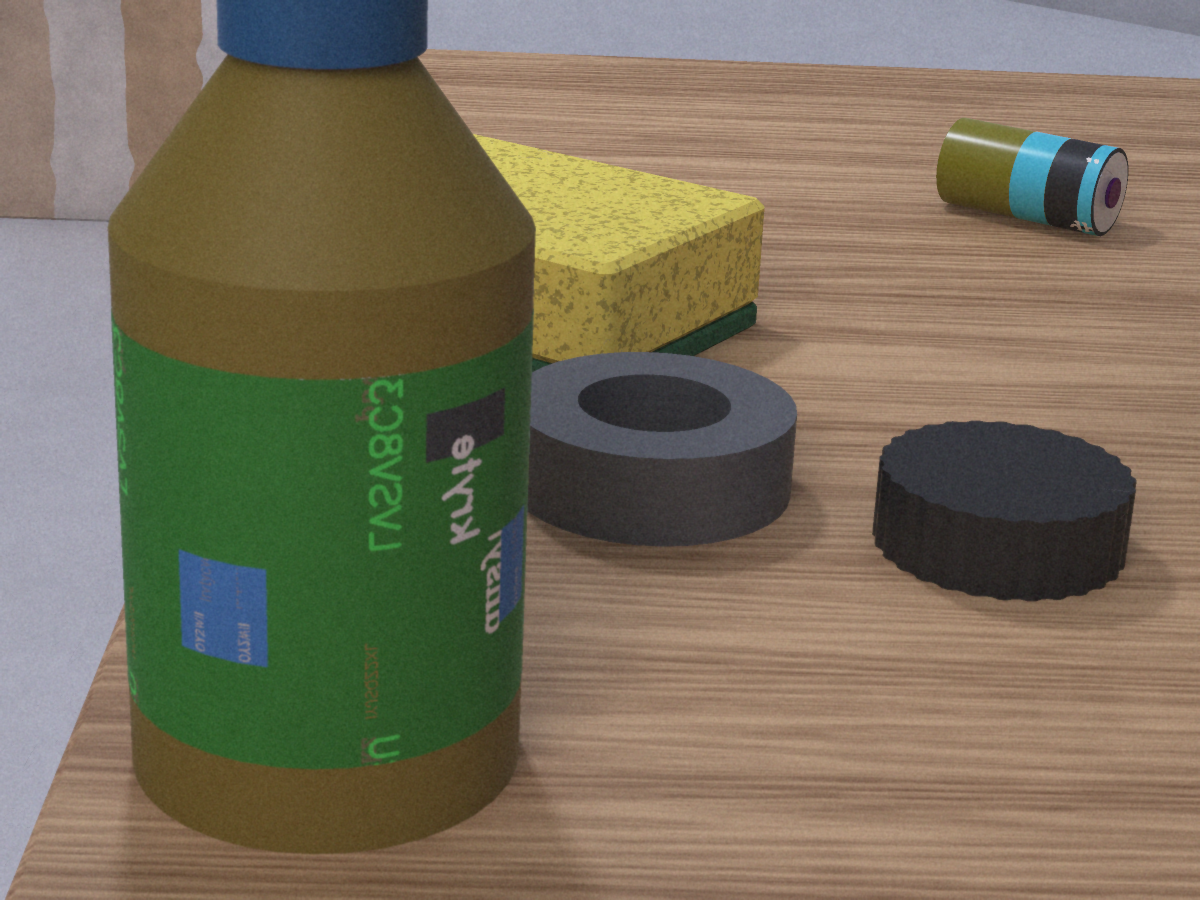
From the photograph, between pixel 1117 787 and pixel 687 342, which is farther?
pixel 687 342

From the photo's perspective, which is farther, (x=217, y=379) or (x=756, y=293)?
(x=756, y=293)

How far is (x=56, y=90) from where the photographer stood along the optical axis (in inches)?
108.64

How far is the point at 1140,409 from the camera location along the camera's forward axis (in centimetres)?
52.2

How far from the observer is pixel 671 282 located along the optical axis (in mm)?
522

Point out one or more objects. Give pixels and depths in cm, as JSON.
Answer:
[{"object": "battery", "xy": [1032, 176], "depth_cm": 64.4}, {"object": "bottle", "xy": [322, 441], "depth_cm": 31.1}]

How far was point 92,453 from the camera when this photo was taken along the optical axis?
215.4 cm

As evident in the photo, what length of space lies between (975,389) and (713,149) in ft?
0.70

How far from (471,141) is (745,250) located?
0.23 meters

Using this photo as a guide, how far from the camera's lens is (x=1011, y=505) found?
1.401 ft

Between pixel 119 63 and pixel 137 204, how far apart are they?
2.52m

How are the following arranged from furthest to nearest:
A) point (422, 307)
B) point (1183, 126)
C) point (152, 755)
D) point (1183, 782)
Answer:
point (1183, 126), point (1183, 782), point (152, 755), point (422, 307)

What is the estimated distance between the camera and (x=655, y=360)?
48.5cm

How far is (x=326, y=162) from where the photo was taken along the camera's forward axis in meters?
0.31

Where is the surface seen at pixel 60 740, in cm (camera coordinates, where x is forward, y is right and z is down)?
(166.1, -40.3, 21.7)

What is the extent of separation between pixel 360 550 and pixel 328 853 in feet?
0.17

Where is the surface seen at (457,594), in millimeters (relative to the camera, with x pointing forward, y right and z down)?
(330, -21, 21)

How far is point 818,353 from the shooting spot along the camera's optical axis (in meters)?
0.55
